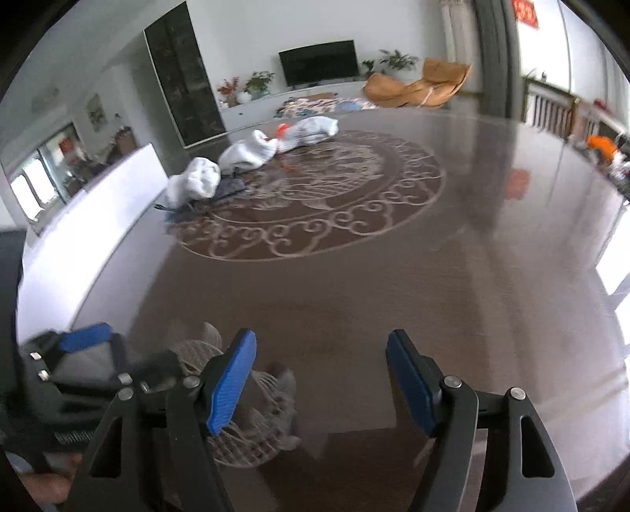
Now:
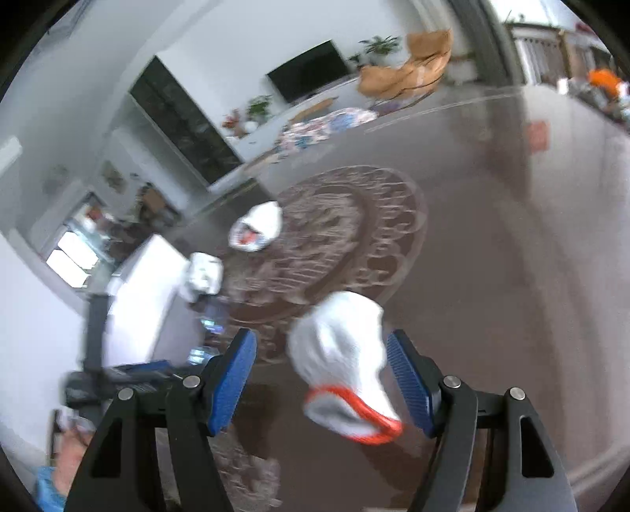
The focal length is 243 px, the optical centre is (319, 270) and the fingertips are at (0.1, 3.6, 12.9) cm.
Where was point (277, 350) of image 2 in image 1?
[292, 246]
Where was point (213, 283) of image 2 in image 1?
[212, 189]
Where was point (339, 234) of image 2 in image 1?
[362, 168]
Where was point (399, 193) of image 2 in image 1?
[419, 154]
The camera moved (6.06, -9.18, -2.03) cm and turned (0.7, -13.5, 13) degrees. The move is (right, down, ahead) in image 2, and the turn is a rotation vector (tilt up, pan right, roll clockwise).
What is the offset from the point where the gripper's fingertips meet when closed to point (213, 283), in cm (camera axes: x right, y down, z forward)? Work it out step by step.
Same point in image 1: (212, 189)
Lens distortion: too large to triangulate
Estimated depth ≈ 32.9 cm
Right of the camera ≈ -15.3 cm
Down from the camera ≈ 1.8 cm
From the fingertips = (right, down, depth) - fingertips = (-15.3, 1.8, 32.9) - (0.1, 3.6, 12.9) = (-15.4, -1.8, 20.0) cm
Is that point where the fingertips would close? no
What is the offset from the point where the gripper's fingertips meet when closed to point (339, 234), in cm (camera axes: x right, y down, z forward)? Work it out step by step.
Same point in image 1: (362, 168)
Lens distortion: too large to triangulate
Estimated depth ≈ 27.1 cm
Right of the camera = (x - centre x) × depth / focal length = (339 - 319) × 27.1 / 243 = 2.2 cm
Down from the camera = (y - centre y) × depth / focal length = (234 - 270) × 27.1 / 243 = -4.0 cm
From the fingertips = (right, down, depth) - fingertips = (2.2, -4.0, 27.1) - (0.1, 3.6, 12.9) = (2.1, -7.6, 14.2) cm
Is that point where the fingertips would close? no
